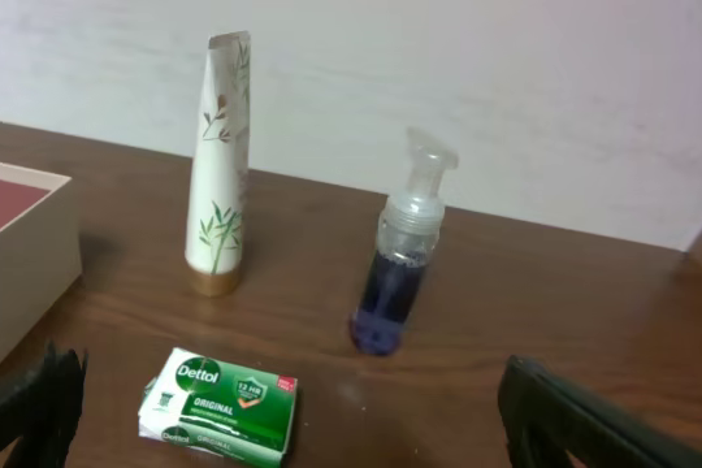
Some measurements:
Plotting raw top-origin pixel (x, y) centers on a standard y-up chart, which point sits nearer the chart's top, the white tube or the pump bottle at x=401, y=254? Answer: the pump bottle
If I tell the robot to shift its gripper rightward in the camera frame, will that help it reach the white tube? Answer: no
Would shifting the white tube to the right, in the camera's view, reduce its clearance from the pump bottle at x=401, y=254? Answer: yes
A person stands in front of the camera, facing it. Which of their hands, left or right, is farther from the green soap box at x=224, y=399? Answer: left
